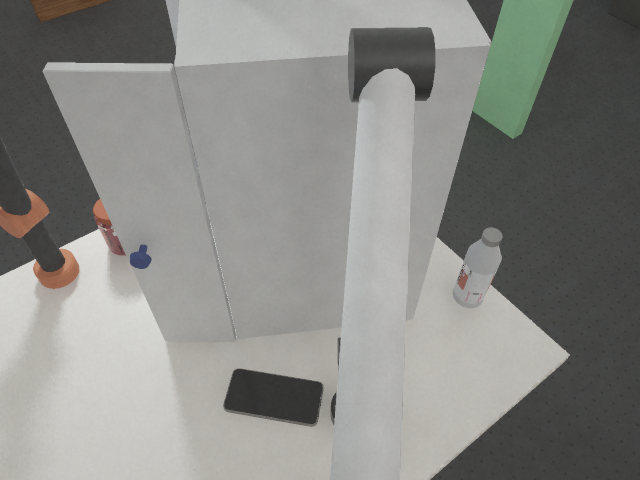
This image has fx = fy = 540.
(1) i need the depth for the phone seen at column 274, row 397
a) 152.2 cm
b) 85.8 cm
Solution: b
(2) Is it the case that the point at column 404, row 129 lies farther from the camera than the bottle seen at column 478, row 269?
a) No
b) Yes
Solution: a
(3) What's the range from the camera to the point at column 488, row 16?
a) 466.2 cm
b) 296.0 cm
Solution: b
